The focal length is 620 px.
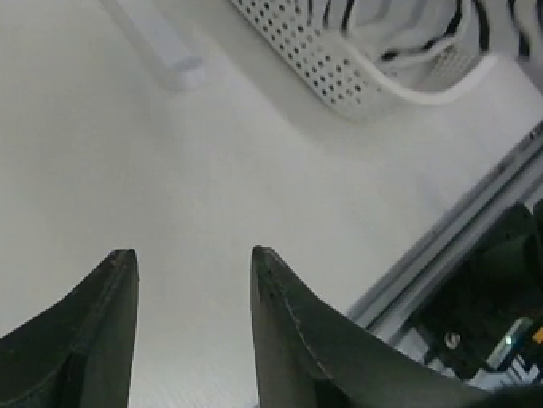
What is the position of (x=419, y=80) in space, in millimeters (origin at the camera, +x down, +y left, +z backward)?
(-124, -146, -640)

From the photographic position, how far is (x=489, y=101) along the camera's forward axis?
27.82 inches

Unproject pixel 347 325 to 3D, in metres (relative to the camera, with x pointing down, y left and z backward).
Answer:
(0.019, -0.012, -0.101)

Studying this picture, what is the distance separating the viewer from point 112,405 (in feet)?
0.329

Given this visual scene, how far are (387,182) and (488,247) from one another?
4.17 inches

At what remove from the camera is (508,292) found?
1.809 ft

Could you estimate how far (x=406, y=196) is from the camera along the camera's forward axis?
1.947 ft

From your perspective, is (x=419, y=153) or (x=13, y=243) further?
(x=419, y=153)

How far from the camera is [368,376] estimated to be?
0.080 m

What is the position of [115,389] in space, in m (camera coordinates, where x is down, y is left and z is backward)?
(0.031, 0.026, -0.104)

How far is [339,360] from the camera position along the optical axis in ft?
0.282

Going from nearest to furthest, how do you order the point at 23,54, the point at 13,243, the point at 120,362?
the point at 120,362, the point at 13,243, the point at 23,54

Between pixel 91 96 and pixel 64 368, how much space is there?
16.37 inches

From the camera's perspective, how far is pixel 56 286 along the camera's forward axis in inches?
15.84

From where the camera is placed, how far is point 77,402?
7.1 centimetres

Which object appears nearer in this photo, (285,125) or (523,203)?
(285,125)

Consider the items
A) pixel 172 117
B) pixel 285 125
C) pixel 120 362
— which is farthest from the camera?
pixel 285 125

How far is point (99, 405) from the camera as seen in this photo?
0.087 meters

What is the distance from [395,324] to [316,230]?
0.330 feet

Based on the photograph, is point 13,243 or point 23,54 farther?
point 23,54

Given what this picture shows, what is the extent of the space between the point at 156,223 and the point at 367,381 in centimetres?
38.9

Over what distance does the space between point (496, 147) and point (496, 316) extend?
197 mm

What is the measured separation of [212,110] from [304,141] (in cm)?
9.0
